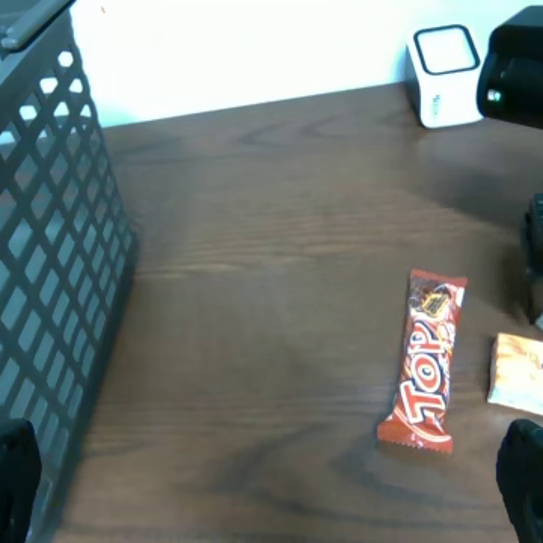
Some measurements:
how far do the fingers have to go forward to get to the red TOP candy bar located at (409,429)
1: 0.20 metres
2: 0.30 metres
Answer: 1
Does the end effector need a leftward or rightward shift to align with the red TOP candy bar located at (409,429)?
1: right
2: left
Answer: 1
